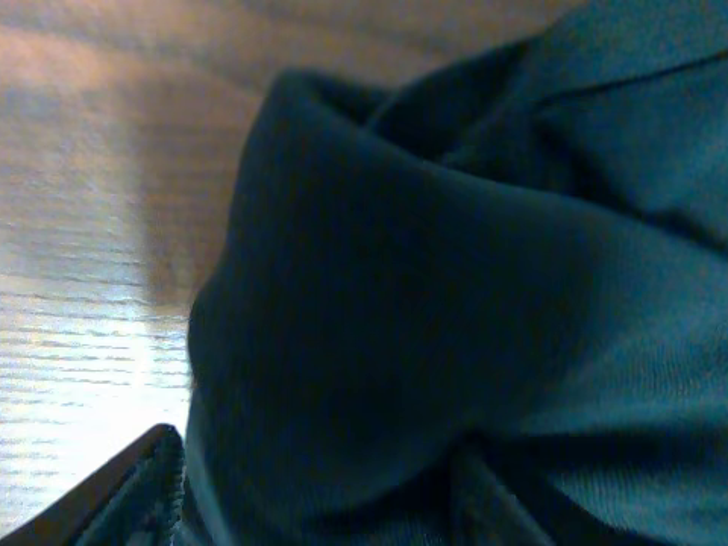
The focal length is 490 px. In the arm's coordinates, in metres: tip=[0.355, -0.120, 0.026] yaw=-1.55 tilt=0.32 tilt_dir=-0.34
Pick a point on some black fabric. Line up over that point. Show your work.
Black fabric: pixel (499, 279)
Going straight down, the gripper lands at: (297, 434)
Offset right in the picture ≈ 0.045 m
Offset up in the picture ≈ 0.031 m
Picture right, in the arm's axes = (cos(yaw), sin(yaw)) = (cos(-1.55), sin(-1.55)) = (0.021, -1.000)
Picture up, in the arm's axes = (-sin(yaw), cos(yaw)) = (1.000, 0.021)
Move = offset right × picture right + offset up × picture up = 0.045 × (0.021, -1.000) + 0.031 × (1.000, 0.021) = (0.032, -0.044) m
Target = tip + move = (0.355, -0.120) + (0.032, -0.044) = (0.387, -0.164) m
Distance to move = √(0.032² + (-0.044)²) = 0.054 m
Already lined up (within 0.02 m)? 0.054 ≥ 0.02, so no
